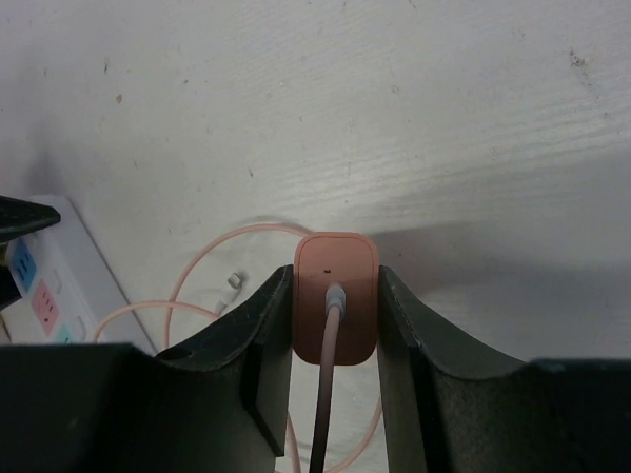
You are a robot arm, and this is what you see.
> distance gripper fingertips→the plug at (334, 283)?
0.012 meters.
